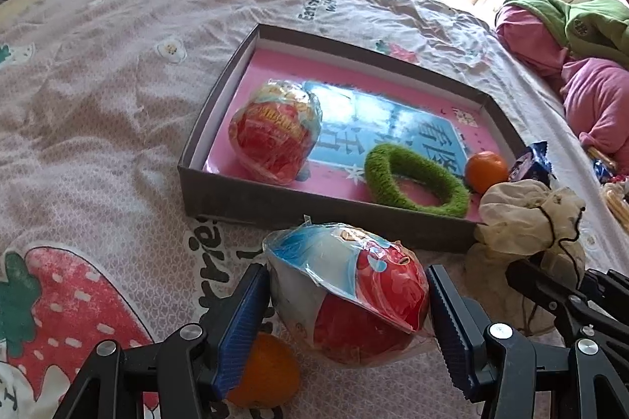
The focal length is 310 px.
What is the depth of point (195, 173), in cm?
14.3
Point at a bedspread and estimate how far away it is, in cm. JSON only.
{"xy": [106, 115], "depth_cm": 17.6}
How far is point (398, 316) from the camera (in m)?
0.089
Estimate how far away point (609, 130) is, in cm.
49.9
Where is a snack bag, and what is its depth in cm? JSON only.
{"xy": [274, 132], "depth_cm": 16.7}
